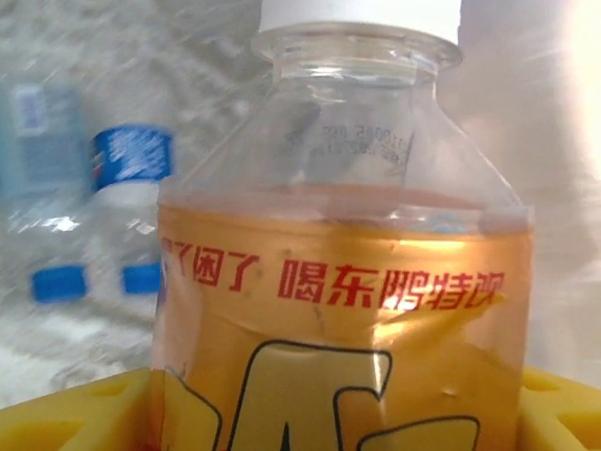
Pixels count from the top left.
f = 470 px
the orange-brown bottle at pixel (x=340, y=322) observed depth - 49 mm
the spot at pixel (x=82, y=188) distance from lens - 302 mm
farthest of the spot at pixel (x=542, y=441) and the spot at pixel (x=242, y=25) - The spot at pixel (x=242, y=25)
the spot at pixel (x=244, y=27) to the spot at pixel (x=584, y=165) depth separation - 138 mm
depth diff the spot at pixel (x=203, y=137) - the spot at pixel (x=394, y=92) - 351 mm
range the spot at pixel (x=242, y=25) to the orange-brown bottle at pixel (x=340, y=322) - 477 mm
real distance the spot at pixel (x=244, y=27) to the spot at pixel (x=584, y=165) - 336 mm
